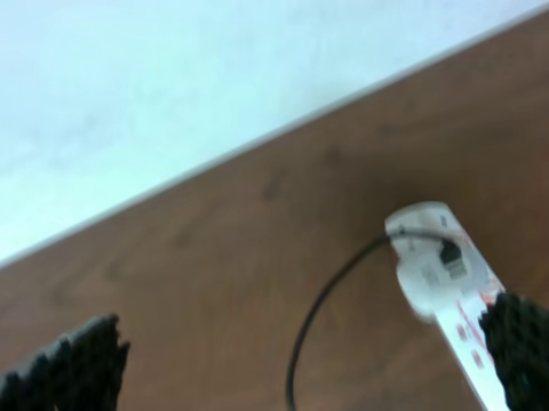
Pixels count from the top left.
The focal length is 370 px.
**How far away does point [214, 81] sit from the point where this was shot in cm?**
44.3

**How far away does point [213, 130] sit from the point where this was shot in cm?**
50.1

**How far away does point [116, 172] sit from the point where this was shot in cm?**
51.7

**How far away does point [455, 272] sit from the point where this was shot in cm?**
30.0

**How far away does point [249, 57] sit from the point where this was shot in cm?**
43.0

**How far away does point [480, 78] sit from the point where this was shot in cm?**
45.9

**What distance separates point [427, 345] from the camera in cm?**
33.1

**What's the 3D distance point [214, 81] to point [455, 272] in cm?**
33.2

